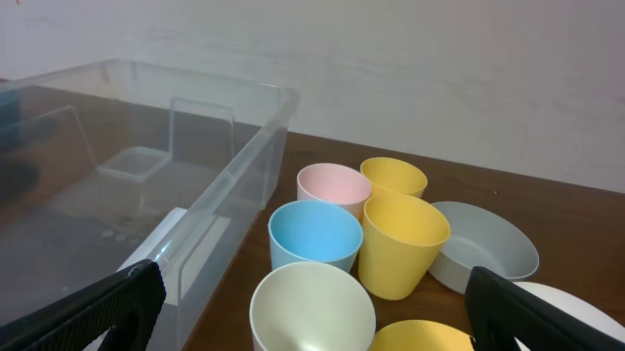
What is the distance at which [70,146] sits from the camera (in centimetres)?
37.9

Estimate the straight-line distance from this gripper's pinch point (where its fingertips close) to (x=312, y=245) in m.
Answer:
0.209

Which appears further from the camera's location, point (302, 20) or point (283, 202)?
point (302, 20)

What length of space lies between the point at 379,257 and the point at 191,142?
1.040 feet

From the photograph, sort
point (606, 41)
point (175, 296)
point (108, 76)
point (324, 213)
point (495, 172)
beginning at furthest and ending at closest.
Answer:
1. point (495, 172)
2. point (606, 41)
3. point (108, 76)
4. point (324, 213)
5. point (175, 296)

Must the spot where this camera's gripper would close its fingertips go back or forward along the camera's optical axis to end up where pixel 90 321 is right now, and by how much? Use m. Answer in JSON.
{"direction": "back", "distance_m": 0.028}

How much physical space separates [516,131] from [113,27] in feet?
2.483

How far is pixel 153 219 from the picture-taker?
0.357 m

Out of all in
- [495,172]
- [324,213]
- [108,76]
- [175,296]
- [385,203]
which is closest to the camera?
[175,296]

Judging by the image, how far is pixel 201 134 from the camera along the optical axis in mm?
448

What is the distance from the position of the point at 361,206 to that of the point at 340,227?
0.031 metres

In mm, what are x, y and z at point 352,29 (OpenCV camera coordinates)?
(69, -237, 517)

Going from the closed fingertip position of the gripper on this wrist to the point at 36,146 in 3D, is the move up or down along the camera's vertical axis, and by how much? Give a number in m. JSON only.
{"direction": "up", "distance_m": 0.065}

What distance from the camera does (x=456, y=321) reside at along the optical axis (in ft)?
0.962

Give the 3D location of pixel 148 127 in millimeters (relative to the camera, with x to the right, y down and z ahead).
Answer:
(-238, -70, 466)

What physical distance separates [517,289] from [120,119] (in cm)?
49.8

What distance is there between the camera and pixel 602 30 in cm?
46.2

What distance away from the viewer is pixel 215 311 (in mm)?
273

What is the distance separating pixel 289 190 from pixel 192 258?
0.832 feet

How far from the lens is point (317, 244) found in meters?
0.299

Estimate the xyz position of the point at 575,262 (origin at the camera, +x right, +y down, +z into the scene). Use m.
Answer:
(0.328, 0.109, 0.386)

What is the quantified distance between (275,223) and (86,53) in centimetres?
61.9

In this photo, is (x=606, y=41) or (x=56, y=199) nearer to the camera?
(x=56, y=199)

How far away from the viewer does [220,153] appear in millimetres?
454

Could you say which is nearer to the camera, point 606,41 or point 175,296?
point 175,296

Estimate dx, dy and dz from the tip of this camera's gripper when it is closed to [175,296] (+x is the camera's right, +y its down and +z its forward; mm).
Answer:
(-80, 39, 94)

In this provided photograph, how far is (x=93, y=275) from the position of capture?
0.932 ft
